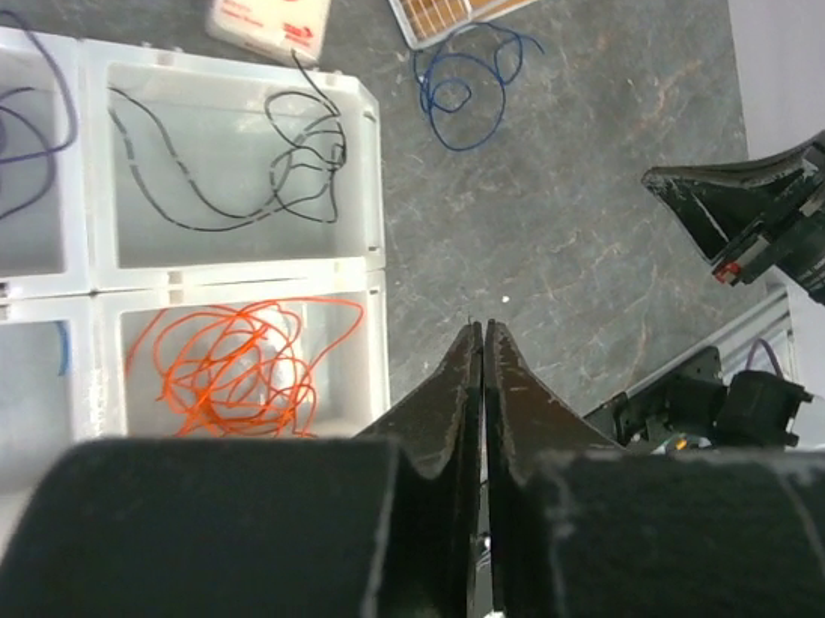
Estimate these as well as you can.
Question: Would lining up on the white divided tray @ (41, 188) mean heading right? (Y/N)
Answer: N

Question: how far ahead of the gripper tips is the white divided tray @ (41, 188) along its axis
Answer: 157 mm

